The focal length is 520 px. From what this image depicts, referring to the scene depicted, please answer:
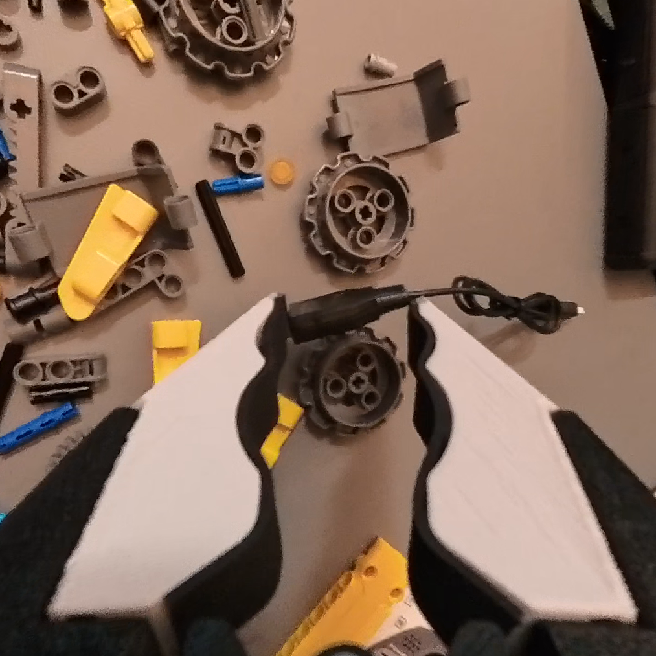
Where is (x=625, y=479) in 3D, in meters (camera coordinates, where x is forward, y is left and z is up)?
(0.077, -0.046, -0.024)

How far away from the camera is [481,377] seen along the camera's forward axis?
0.329ft

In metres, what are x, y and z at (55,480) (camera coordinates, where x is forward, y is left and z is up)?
(0.081, 0.041, -0.023)

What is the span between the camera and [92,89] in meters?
0.15

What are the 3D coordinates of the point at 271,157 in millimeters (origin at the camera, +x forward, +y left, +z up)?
(176, 18, 55)

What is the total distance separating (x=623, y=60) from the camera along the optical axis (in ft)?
0.68

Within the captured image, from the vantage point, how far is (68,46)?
0.16 metres

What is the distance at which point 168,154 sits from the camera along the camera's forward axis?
166mm

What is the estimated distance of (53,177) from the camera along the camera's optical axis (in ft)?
0.52

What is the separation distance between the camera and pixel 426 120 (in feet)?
0.62

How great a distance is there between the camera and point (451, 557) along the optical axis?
0.221 ft

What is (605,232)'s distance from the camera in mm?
222
